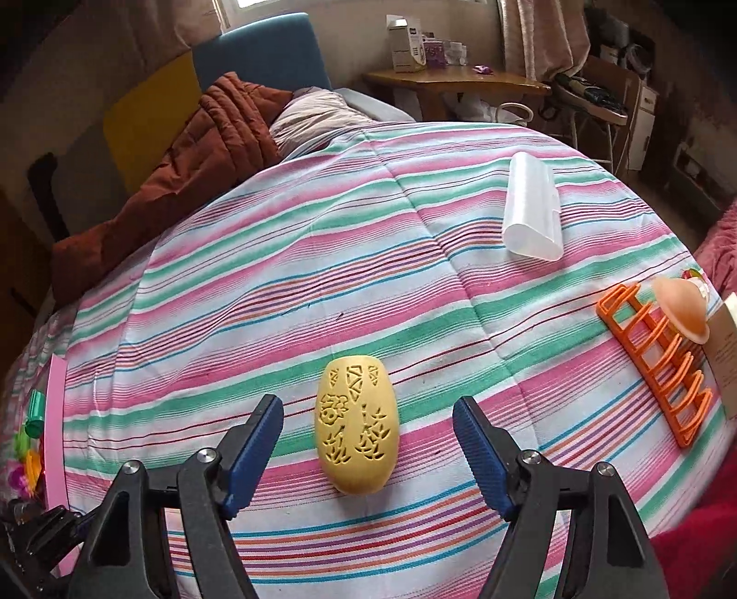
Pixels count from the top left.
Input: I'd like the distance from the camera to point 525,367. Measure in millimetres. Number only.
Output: 147
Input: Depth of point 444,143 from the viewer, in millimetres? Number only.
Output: 320
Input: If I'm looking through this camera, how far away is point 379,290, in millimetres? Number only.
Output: 201
